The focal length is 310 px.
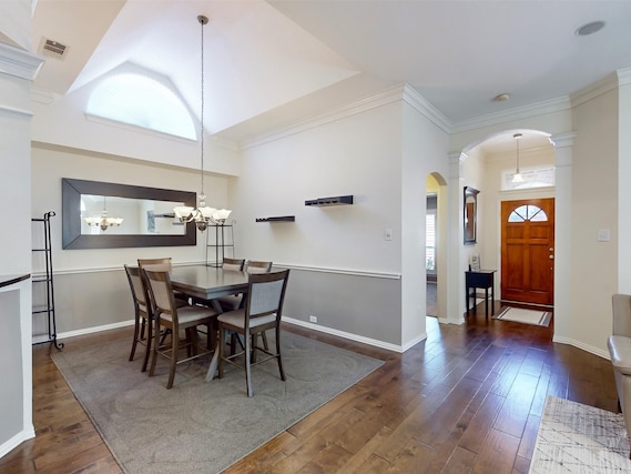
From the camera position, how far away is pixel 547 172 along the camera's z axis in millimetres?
5917

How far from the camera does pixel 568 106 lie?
3.88 meters

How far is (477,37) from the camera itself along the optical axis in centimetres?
269

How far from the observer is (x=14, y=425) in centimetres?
195

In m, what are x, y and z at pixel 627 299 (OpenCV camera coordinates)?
(2.47, 0.49, 2.48)

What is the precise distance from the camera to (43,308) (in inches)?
154

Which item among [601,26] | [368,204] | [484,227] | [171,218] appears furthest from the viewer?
[484,227]

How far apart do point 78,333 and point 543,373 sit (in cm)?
552

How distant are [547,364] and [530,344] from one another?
62cm

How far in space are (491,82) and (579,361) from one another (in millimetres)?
3176

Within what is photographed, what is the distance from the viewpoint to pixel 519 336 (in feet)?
13.5

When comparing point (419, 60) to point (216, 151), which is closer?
point (419, 60)

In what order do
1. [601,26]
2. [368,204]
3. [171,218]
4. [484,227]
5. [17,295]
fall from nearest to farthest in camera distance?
[17,295] < [601,26] < [368,204] < [171,218] < [484,227]

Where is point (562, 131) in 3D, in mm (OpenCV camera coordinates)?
(3117, -1331, 3933)

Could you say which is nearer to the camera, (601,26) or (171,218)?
(601,26)

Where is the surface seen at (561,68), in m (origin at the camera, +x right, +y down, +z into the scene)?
(2.53, -1.73, 3.20)

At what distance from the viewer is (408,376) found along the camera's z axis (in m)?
2.96

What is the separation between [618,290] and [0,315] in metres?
5.36

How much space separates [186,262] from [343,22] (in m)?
4.33

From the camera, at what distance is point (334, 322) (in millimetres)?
4188

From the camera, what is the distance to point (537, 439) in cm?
208

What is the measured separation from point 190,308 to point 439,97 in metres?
3.83

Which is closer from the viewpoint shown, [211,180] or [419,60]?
[419,60]
